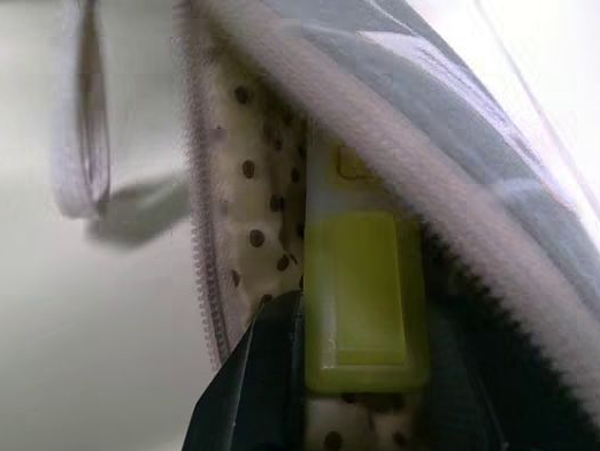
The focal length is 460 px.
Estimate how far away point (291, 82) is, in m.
0.065
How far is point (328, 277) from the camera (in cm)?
8.6
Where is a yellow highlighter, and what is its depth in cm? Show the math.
Pixel: (367, 345)
Opposite edges: (305, 261), (420, 258)
Size in the image = √((420 - 305)² + (261 - 258)²) = 115 px
True size ≈ 2.2 cm
Depth = focal length × true size / size in the image = 460 × 2.2 / 115 = 8.8 cm
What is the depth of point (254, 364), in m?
0.072
